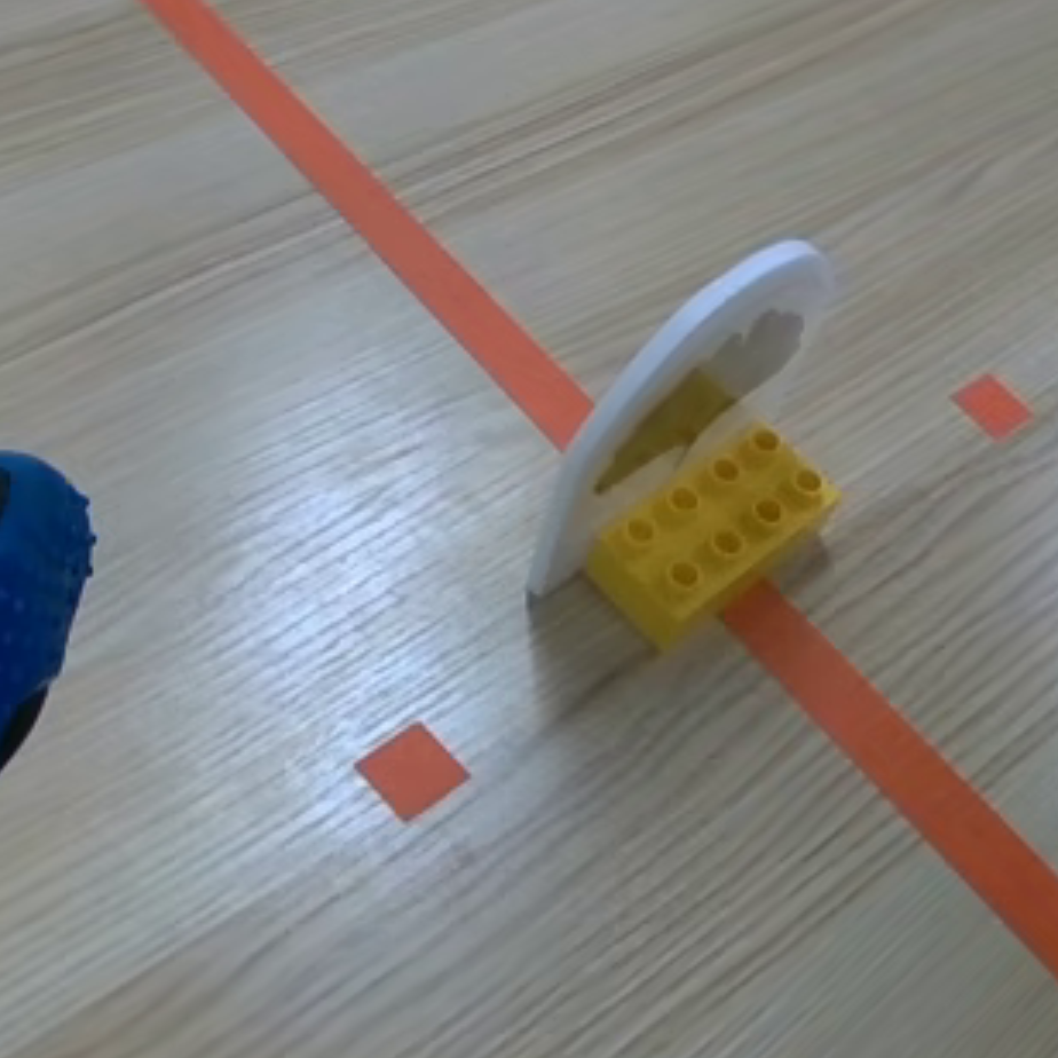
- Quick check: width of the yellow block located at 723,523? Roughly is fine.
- 3 cm, roughly.
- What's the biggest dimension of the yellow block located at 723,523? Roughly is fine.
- My estimate is 6 cm.
